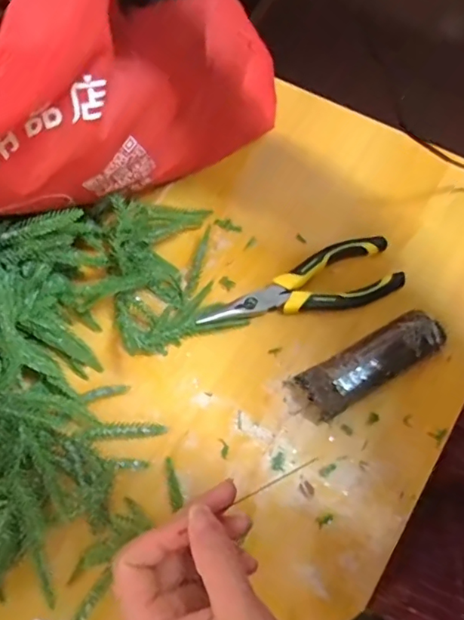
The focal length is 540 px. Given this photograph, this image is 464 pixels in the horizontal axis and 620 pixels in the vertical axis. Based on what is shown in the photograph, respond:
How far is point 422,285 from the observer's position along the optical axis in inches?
17.02

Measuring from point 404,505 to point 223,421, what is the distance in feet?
0.461

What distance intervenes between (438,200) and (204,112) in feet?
0.687

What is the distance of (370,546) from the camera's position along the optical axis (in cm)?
37.2

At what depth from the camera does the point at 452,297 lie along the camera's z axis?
434 mm

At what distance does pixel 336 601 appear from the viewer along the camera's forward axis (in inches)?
14.27

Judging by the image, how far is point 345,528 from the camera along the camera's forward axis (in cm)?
37.7

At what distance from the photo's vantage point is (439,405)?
40.1cm

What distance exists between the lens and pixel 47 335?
42.0 centimetres

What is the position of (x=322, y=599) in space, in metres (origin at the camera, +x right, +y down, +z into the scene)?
(0.060, 0.193, 0.363)

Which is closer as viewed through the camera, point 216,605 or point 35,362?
point 216,605

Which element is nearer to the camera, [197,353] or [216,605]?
[216,605]

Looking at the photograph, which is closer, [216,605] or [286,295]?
[216,605]

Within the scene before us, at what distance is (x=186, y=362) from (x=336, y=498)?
0.487 feet

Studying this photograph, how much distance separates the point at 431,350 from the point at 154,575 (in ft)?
0.822

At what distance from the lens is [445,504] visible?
45.5 centimetres

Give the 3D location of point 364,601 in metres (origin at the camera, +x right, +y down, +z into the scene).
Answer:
(0.088, 0.194, 0.362)

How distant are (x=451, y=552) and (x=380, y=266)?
239mm

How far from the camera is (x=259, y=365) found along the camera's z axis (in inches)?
16.66

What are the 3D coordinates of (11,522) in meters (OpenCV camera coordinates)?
(-0.141, 0.136, 0.351)

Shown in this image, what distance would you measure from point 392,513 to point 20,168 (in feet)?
1.095
